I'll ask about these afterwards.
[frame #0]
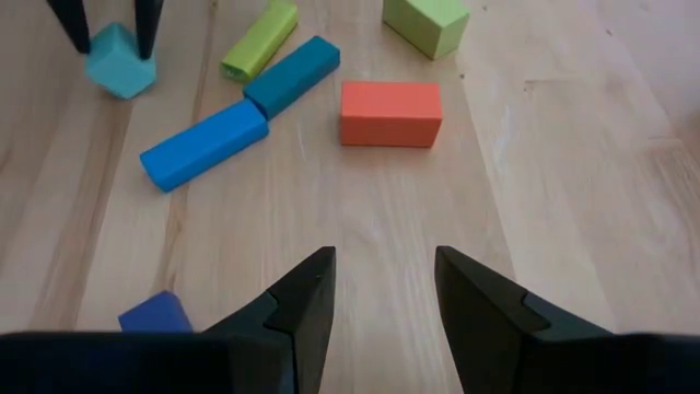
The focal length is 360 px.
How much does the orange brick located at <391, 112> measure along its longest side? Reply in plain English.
It comes to about 0.060 meters.

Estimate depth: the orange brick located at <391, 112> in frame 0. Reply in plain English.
Around 0.210 meters.

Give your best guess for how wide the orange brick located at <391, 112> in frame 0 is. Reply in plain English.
About 0.039 meters.

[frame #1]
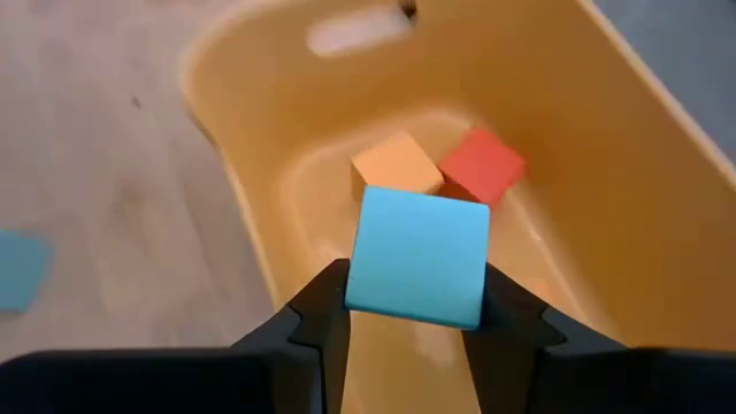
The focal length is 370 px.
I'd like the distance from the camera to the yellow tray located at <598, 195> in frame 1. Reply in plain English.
I'd estimate 0.152 meters.

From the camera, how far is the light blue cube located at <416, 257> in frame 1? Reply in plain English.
0.083 meters.

